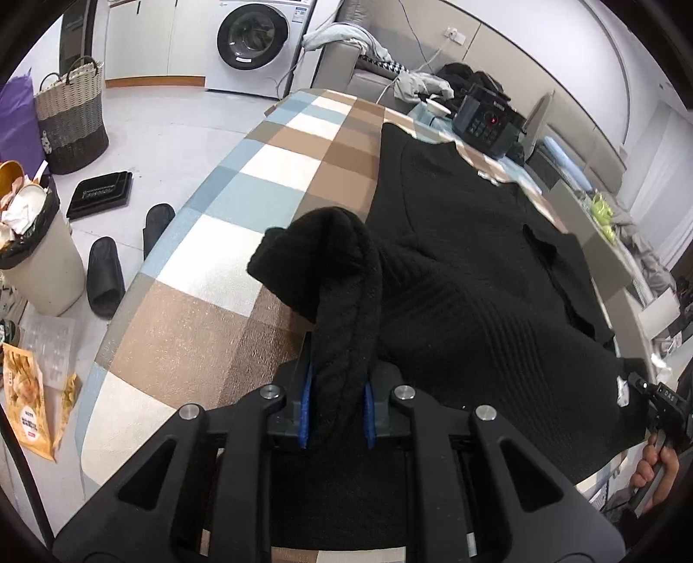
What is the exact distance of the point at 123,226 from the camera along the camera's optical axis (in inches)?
29.05

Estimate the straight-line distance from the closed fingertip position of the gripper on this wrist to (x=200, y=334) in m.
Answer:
0.090

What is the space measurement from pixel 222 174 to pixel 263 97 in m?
2.018

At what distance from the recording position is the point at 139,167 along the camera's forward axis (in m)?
0.929

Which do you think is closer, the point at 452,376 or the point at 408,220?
the point at 452,376

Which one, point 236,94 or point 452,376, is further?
point 236,94

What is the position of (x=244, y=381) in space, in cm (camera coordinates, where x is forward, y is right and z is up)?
(14.4, -5.7, -6.4)

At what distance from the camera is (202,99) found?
4.862 ft

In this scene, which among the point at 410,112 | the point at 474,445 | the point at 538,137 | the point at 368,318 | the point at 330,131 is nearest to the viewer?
the point at 474,445

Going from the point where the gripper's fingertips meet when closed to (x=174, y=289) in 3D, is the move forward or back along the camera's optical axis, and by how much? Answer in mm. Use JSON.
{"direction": "forward", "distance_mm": 31}

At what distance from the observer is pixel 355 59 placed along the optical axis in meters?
1.259

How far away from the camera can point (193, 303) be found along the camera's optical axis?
0.530 ft

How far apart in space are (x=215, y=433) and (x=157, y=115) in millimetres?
1992

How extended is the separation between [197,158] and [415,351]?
1.328 metres

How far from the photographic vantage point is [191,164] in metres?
1.039

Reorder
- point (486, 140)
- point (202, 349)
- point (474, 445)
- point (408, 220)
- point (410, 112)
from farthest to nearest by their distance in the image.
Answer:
point (410, 112) > point (486, 140) > point (408, 220) > point (202, 349) > point (474, 445)

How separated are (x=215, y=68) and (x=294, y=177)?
6.874 ft

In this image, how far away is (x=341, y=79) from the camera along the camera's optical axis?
4.475ft

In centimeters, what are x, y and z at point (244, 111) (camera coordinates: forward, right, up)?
(149.6, -64.0, 112.1)

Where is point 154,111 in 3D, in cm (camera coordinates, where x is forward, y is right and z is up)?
(126.2, -128.1, 114.0)

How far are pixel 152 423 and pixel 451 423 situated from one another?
0.501 feet

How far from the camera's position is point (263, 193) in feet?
0.805

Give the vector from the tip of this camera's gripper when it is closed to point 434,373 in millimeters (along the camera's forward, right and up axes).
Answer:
(20, 60, -26)

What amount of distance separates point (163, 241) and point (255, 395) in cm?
16.7

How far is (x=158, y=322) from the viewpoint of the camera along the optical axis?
0.474 feet

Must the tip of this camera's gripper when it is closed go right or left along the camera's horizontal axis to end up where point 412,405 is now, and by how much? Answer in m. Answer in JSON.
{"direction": "right", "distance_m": 0.023}

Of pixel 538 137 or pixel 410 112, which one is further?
pixel 538 137
